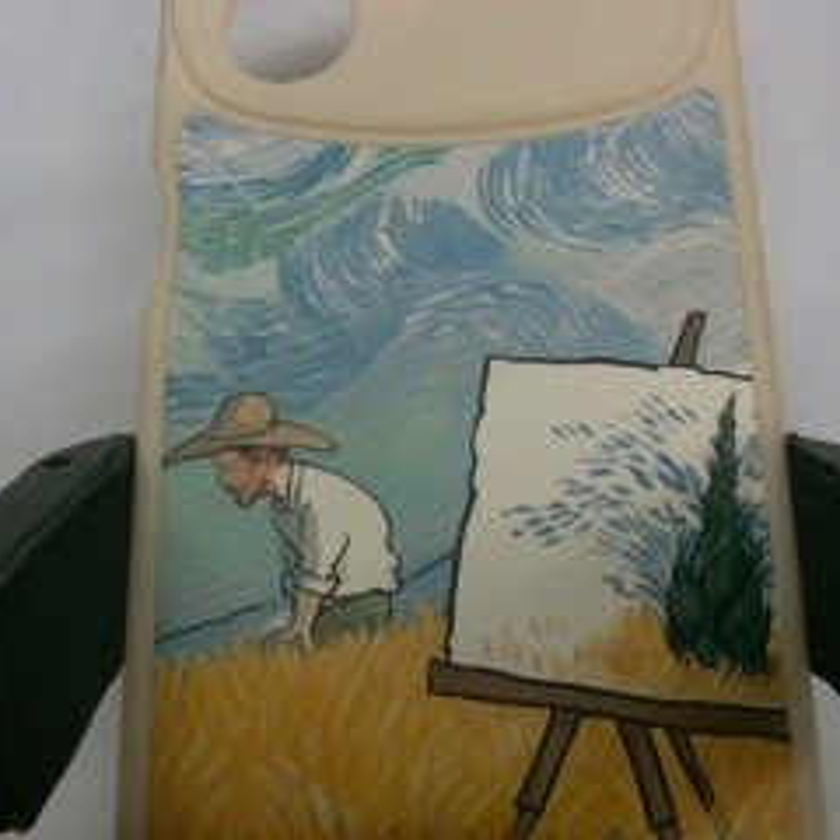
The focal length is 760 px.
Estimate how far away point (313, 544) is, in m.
0.082
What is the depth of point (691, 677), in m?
0.079
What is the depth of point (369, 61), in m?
0.095
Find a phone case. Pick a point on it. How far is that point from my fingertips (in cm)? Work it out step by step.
Where the fingertips would meet: pixel (456, 471), depth ≈ 11.4 cm
Phone case: pixel (456, 435), depth ≈ 8.4 cm
Forward = object depth - fingertip depth = 8.4 - 11.4 = -3.0 cm
Right of the fingertips ≈ -0.2 cm
Down from the fingertips ≈ -0.6 cm
Straight-line distance = √(forward² + right² + down²) = √((-3.0)² + (-0.2)² + (-0.6)²) = 3.1 cm
